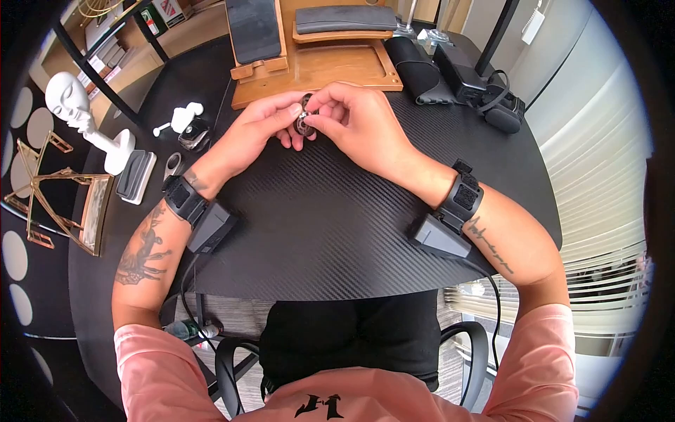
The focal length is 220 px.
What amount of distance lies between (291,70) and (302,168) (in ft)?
0.628

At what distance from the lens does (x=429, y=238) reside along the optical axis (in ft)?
0.655

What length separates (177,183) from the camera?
20.4 centimetres

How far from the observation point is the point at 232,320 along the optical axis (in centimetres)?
88.7

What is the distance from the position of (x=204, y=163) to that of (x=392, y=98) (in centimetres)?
28.9

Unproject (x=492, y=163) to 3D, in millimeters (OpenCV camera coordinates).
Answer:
(279, -75, 290)

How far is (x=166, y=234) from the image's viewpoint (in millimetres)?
200

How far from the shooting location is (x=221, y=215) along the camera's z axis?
214 mm

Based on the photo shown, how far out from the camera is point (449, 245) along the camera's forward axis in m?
0.199

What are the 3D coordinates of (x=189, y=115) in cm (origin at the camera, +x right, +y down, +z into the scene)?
(-24.9, -16.2, 29.8)

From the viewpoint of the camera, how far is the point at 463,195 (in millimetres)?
182

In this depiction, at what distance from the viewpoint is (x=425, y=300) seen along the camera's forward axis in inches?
16.61

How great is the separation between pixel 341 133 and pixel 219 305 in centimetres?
107.4

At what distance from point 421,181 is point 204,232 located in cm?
23.9

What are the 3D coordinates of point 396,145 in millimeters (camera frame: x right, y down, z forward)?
(64, -60, 198)

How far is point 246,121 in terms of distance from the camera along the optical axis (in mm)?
210
